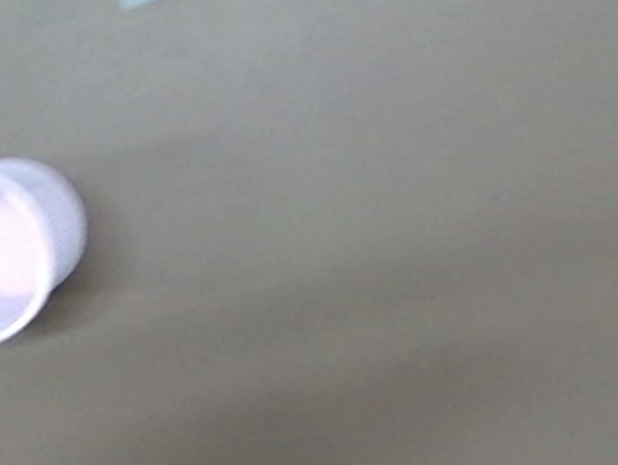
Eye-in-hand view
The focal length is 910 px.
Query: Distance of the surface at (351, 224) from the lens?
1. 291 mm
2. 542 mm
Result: 2.
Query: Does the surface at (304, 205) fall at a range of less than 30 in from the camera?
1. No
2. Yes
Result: 2.
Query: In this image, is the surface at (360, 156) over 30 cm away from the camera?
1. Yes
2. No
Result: 1.
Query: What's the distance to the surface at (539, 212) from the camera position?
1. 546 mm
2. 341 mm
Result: 1.
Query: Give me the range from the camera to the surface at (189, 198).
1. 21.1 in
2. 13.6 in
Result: 1.
